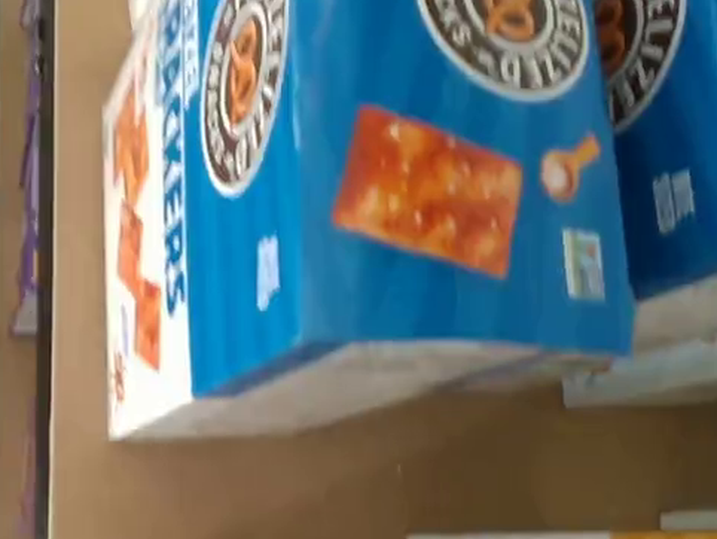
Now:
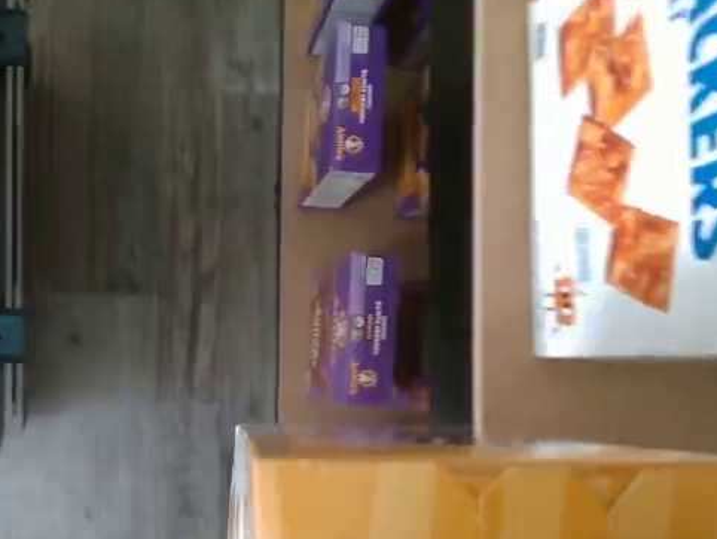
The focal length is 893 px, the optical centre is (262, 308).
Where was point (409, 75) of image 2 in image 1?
hidden
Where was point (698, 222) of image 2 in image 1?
[168, 282]
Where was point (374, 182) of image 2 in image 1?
hidden
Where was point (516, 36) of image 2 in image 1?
[92, 138]
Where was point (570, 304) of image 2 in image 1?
[121, 381]
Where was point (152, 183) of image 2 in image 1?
out of view
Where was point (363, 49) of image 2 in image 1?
hidden
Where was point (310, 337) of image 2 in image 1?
[22, 469]
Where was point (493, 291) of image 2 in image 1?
[68, 376]
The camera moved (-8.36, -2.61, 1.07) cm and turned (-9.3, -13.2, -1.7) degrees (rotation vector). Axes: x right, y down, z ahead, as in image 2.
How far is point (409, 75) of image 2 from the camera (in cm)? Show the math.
Same point in image 1: hidden, so can't triangulate
Estimated depth ≈ 105.0 cm
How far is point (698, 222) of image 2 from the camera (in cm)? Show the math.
Same point in image 1: (168, 282)
Lens distortion: small
Corrected for the turn = (168, 282) rotated by (9.3, 13.2, 1.7) degrees = (378, 134)
Disparity in x = 378 - 698 = -320 px
Pixels from centre = 378 - 262 = 116 px
Depth = (focal length × move right - pixels from centre × move ahead) / disparity = (893 × (-8.36) - 116 × 1.07) / (-320) = (-7465.48 - 124.12) / (-320) = -7589.6 / (-320) = 23.7 cm
